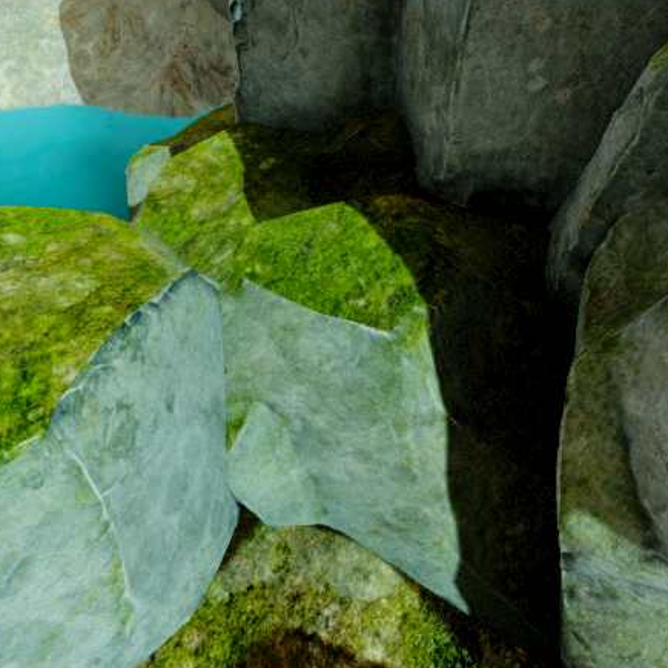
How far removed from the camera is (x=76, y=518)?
2.49 meters

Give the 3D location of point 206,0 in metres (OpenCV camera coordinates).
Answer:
(-6.23, -16.34, 22.42)

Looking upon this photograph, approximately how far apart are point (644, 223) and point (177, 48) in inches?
1003

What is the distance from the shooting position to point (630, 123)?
3.35 metres

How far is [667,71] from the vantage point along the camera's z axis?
2.98 meters

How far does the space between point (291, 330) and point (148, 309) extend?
1097 mm

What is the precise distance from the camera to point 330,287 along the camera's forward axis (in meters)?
3.64

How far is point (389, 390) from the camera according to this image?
3568mm

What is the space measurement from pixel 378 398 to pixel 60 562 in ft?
6.75

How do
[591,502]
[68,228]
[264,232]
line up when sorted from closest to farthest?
[591,502] < [68,228] < [264,232]

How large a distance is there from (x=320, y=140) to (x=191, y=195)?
6.60ft

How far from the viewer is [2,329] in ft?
8.03

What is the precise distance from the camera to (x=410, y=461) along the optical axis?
3774 millimetres

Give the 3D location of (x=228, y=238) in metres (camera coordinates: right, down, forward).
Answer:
(-0.89, -0.82, 4.08)

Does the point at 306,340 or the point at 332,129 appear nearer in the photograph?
the point at 306,340

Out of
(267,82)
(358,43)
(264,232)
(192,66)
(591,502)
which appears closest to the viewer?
(591,502)

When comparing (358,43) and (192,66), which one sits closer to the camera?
(358,43)

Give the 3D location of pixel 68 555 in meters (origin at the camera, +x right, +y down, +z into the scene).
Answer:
(-1.28, 1.04, 2.54)

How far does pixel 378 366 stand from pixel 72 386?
193 centimetres

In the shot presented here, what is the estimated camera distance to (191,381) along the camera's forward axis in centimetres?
332

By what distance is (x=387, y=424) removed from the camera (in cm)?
369

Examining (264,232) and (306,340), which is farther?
(264,232)

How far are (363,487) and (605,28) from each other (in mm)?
4380
